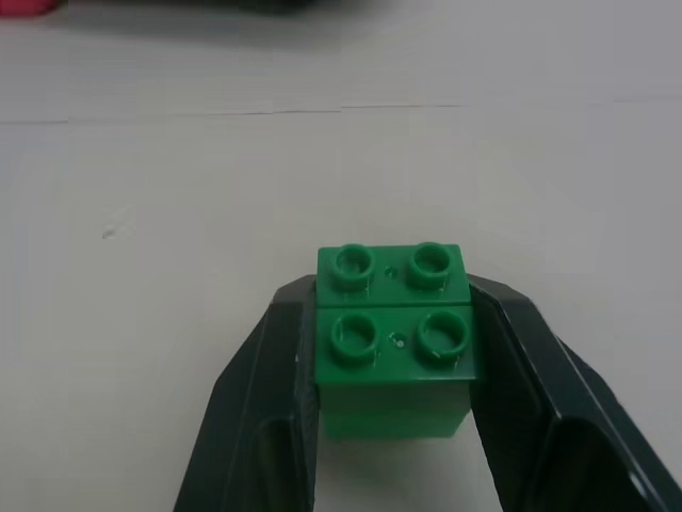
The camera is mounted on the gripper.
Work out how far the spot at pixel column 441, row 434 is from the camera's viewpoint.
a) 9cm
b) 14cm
a
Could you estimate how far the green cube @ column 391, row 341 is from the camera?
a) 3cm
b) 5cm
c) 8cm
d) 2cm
c
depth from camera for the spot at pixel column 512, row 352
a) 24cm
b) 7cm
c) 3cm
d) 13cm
b
